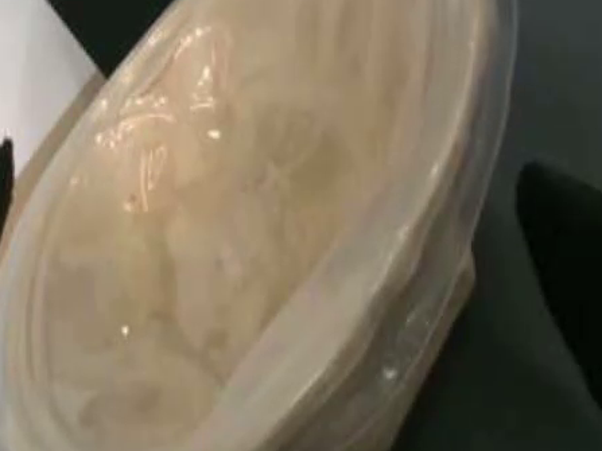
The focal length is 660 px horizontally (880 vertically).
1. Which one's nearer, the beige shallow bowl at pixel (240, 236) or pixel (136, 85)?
The beige shallow bowl at pixel (240, 236).
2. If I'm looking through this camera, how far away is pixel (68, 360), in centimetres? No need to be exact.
17 centimetres.
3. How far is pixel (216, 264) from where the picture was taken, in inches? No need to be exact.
8 inches.
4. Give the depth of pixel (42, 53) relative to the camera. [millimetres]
631 millimetres.
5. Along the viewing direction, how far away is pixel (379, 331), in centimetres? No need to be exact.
9 centimetres.
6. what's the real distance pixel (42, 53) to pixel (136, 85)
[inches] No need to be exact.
17 inches.
